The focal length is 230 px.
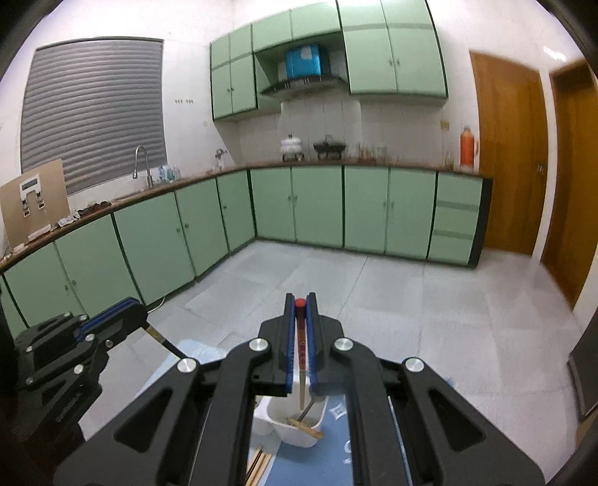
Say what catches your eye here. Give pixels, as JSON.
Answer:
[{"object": "wooden utensil", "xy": [304, 427]}, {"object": "red-topped chopstick", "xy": [301, 359]}, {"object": "blue mat", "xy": [299, 467]}]

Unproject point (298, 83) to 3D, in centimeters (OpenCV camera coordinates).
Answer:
(-1.1, -138.9, 162.6)

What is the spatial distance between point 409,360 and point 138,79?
8.064 ft

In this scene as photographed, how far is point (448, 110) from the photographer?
1503 mm

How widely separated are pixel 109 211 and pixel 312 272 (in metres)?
1.494

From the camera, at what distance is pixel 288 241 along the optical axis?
2248mm

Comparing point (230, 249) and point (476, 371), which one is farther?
point (230, 249)

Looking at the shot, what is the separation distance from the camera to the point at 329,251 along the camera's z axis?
6.721ft

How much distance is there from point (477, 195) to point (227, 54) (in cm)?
272.6

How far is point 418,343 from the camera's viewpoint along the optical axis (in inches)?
39.35

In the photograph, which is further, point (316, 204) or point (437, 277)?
point (316, 204)

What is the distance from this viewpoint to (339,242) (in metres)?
1.995

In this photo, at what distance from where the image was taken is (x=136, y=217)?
1179 millimetres

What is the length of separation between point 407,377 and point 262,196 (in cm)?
220.6

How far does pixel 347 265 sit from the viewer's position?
5.891 ft

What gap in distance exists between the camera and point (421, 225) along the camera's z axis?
1.594 metres

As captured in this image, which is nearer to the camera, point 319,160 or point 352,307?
point 352,307

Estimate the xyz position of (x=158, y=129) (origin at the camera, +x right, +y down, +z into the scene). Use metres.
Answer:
(-1.322, -1.068, 1.640)
